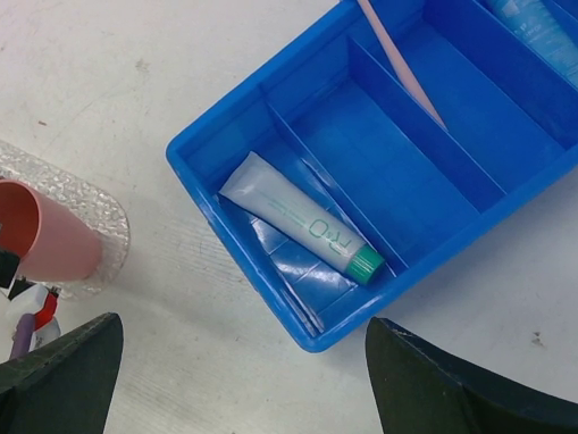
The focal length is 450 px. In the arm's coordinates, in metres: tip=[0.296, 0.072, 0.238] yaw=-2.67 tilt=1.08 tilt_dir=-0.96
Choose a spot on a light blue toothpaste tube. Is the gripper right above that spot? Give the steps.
Light blue toothpaste tube: pixel (527, 17)
Spot straight below the gripper: (303, 343)
Gap right in the image ≈ 0.175 m
Gap up in the image ≈ 0.253 m
Image right, in the arm's axes = (cos(yaw), sin(yaw)) = (cos(-2.67), sin(-2.67)) = (-0.891, -0.454)
Image up, in the arm's axes = (-sin(yaw), cos(yaw)) = (0.454, -0.891)
Move = gap right × image right + gap up × image up = 0.175 × (-0.891, -0.454) + 0.253 × (0.454, -0.891) = (-0.041, -0.305) m
New position = tip + move = (0.296, 0.072) + (-0.041, -0.305) = (0.255, -0.233) m
Length of the move = √((-0.041)² + (-0.305)²) = 0.308 m
Lined up (within 0.02 m)? 0.308 ≥ 0.02, so no
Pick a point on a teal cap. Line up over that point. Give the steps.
Teal cap: pixel (365, 261)
Spot straight below the gripper: (303, 343)
Gap right in the image ≈ 0.043 m
Gap up in the image ≈ 0.064 m
Image right, in the arm's axes = (cos(yaw), sin(yaw)) = (cos(-2.67), sin(-2.67)) = (-0.891, -0.454)
Image up, in the arm's axes = (-sin(yaw), cos(yaw)) = (0.454, -0.891)
Move = gap right × image right + gap up × image up = 0.043 × (-0.891, -0.454) + 0.064 × (0.454, -0.891) = (-0.009, -0.077) m
New position = tip + move = (0.296, 0.072) + (-0.009, -0.077) = (0.287, -0.005) m
Length of the move = √((-0.009)² + (-0.077)²) = 0.078 m
Already lined up (within 0.02 m)? 0.078 ≥ 0.02, so no
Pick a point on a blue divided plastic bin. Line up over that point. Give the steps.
Blue divided plastic bin: pixel (325, 113)
Spot straight below the gripper: (303, 343)
Gap right in the image ≈ 0.014 m
Gap up in the image ≈ 0.210 m
Image right, in the arm's axes = (cos(yaw), sin(yaw)) = (cos(-2.67), sin(-2.67)) = (-0.891, -0.454)
Image up, in the arm's axes = (-sin(yaw), cos(yaw)) = (0.454, -0.891)
Move = gap right × image right + gap up × image up = 0.014 × (-0.891, -0.454) + 0.210 × (0.454, -0.891) = (0.083, -0.193) m
New position = tip + move = (0.296, 0.072) + (0.083, -0.193) = (0.379, -0.121) m
Length of the move = √(0.083² + (-0.193)²) = 0.210 m
Already lined up (within 0.02 m)? 0.210 ≥ 0.02, so no
